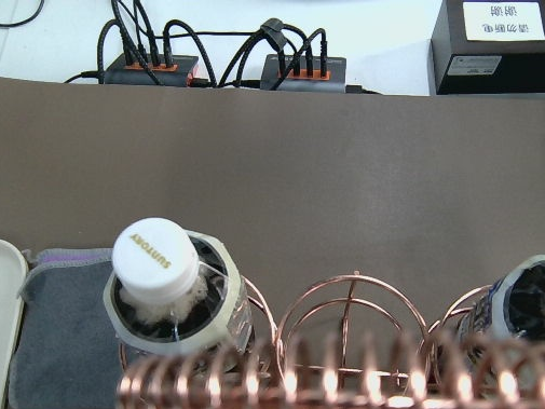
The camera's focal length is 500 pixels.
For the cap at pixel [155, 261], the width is 1.2 in.
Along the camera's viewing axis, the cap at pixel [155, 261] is 7.4 in out.
